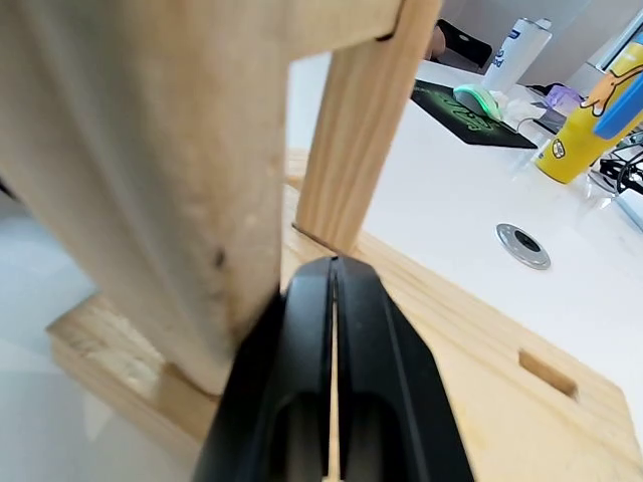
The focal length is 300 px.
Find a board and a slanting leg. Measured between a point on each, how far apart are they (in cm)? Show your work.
Board: pixel (539, 417), depth ≈ 14.0 cm
Slanting leg: pixel (369, 84), depth ≈ 12.5 cm
Gap across the image ≈ 16.5 cm
Depth gap = 14.0 - 12.5 = 1.5 cm
Total distance = √(gap across the image² + depth gap²) = √(16.5² + 1.5²) = 16.6 cm
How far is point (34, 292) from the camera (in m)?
0.12
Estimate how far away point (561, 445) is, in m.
0.13
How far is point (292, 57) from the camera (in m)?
0.06
